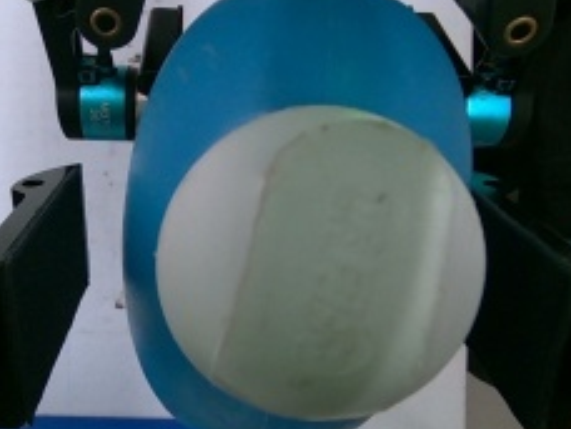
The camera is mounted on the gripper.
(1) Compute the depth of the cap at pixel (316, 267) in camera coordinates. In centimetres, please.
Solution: 7.5 cm
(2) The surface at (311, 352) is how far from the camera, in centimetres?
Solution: 7.7 cm
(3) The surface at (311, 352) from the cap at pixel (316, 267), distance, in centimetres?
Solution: 1.2 cm
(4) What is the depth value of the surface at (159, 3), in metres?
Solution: 0.374 m
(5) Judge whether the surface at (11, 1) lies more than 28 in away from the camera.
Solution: no
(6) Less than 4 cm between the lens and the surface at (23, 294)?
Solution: no
